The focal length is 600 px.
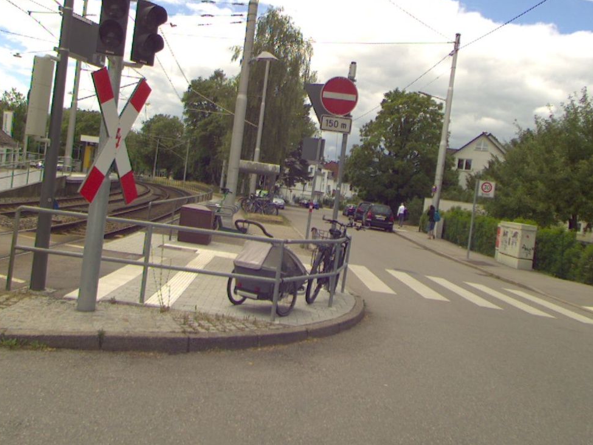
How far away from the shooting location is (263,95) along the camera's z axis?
44.1 metres

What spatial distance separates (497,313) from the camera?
10812 millimetres

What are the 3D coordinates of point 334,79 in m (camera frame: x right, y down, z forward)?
(0.59, -2.17, 9.40)

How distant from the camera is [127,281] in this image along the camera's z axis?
26.2 ft

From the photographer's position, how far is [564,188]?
27.1 meters

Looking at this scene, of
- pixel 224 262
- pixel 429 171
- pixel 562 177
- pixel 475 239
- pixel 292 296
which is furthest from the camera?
pixel 429 171

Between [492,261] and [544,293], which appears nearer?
[544,293]

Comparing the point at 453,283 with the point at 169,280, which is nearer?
the point at 169,280

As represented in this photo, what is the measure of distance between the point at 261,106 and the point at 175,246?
32255 millimetres

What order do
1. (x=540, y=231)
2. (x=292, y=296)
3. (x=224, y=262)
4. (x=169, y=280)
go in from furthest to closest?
(x=540, y=231) > (x=224, y=262) > (x=169, y=280) > (x=292, y=296)

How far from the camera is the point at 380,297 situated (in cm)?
1060

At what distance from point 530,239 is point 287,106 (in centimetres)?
2787

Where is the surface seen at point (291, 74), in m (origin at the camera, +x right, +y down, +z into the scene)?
(-0.36, -10.57, 44.15)

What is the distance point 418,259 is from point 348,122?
12267 millimetres

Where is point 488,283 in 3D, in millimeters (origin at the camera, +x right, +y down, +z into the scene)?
(5118, 1552, 16465)

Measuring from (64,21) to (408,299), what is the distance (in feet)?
24.0

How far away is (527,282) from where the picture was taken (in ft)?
57.8

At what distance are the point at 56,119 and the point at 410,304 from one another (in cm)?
647

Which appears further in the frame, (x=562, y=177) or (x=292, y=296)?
(x=562, y=177)

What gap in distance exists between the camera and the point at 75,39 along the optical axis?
6859 millimetres

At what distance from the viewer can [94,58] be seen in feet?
23.7

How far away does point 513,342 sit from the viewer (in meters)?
8.30

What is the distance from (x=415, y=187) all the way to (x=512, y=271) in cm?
3810
